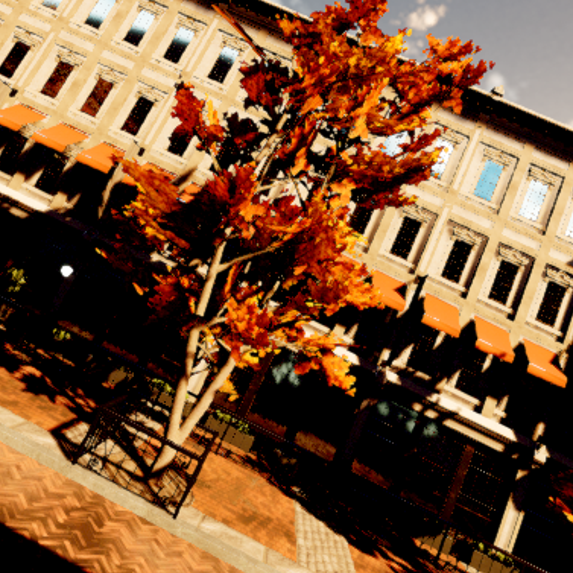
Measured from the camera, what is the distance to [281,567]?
912cm

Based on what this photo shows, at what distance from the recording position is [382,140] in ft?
52.7

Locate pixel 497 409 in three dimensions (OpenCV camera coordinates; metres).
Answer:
(6.42, 3.59, 15.48)

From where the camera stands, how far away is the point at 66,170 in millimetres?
15977

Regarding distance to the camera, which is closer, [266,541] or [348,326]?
[266,541]

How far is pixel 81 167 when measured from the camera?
15.8 metres

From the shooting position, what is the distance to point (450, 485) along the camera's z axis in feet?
50.5

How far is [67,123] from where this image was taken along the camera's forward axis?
15950 mm

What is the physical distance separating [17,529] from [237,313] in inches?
168

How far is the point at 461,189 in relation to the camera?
16000 mm

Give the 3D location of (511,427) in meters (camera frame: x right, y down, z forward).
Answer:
(6.82, 4.13, 15.53)

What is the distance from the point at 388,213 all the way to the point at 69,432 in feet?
35.4

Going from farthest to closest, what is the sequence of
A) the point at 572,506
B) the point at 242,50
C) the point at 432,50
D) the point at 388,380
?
the point at 242,50 → the point at 388,380 → the point at 572,506 → the point at 432,50

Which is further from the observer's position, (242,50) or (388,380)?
(242,50)

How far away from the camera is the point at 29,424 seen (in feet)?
31.4

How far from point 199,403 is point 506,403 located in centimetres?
1018

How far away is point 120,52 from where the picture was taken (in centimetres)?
1609

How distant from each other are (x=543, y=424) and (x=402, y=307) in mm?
5545

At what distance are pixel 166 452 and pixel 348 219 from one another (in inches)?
361

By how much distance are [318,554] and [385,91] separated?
13482 mm

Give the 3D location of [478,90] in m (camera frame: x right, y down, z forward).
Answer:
(6.44, -6.60, 15.42)

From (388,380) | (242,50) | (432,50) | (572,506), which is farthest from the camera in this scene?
(242,50)

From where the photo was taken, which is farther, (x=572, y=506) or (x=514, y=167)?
(x=514, y=167)
